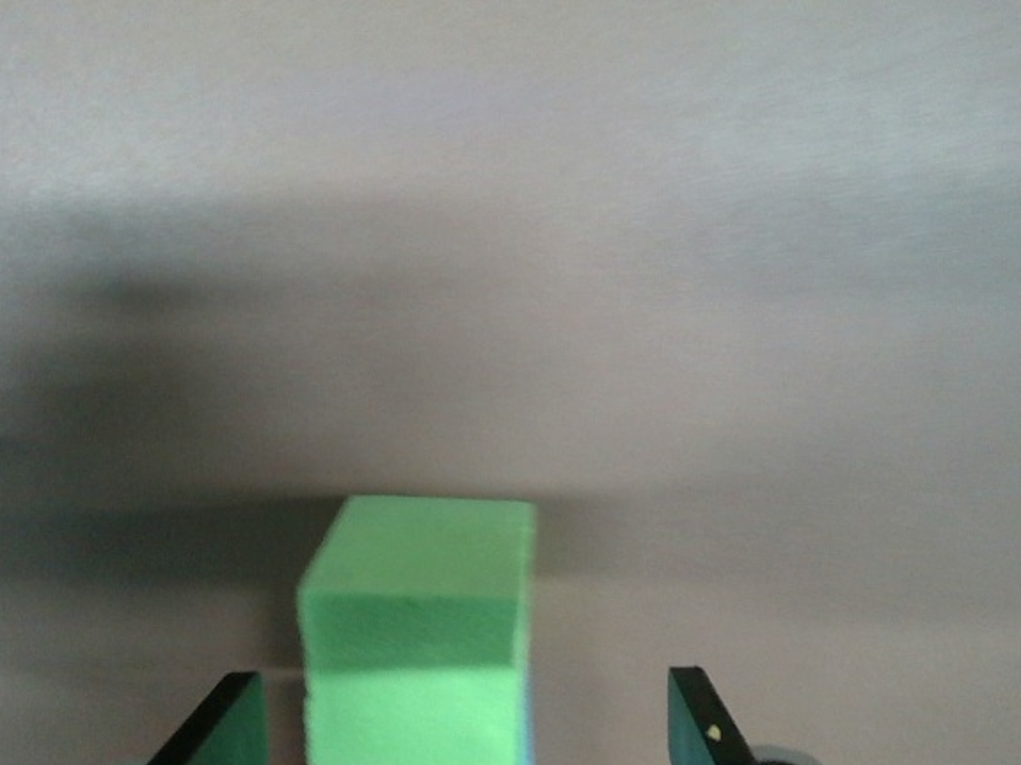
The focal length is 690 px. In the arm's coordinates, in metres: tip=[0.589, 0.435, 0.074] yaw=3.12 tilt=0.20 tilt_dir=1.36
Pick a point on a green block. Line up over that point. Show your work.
Green block: pixel (412, 595)
Where the gripper would land: (470, 662)
Error right in the image ~ -0.013 m
Error up in the image ~ 0.018 m
Image right, in the arm's axes = (cos(yaw), sin(yaw)) = (cos(3.12), sin(3.12)) = (-1.000, 0.022)
Image up, in the arm's axes = (-sin(yaw), cos(yaw)) = (-0.022, -1.000)
Move = error right * image right + error up * image up = -0.013 * (-1.000, 0.022) + 0.018 * (-0.022, -1.000) = (0.013, -0.018) m
Target = tip + move = (0.589, 0.435) + (0.013, -0.018) = (0.602, 0.417) m
Length of the move = sqrt(0.013**2 + (-0.018)**2) = 0.022 m
Lined up already (within 0.02 m)? 0.022 >= 0.02, so no
